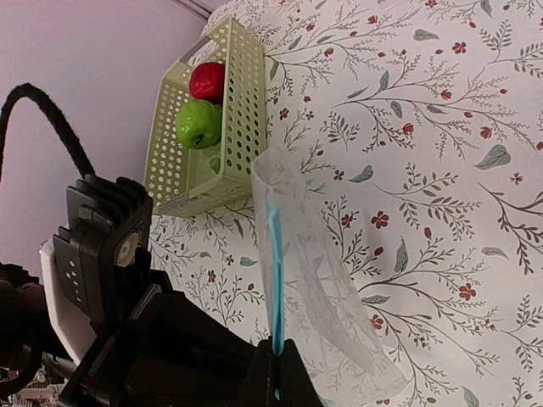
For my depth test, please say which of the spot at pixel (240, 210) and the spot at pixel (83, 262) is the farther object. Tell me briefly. The farther one is the spot at pixel (240, 210).
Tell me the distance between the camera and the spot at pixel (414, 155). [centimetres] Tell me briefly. The spot at pixel (414, 155) sits about 24.7 centimeters away.
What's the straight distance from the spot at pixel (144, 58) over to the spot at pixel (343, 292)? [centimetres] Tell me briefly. About 69.0 centimeters.
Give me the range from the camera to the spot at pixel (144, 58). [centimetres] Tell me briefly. I'd estimate 61.7 centimeters.
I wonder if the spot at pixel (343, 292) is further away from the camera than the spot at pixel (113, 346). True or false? true
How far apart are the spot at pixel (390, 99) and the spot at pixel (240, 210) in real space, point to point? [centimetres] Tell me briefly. approx 23.7 centimeters
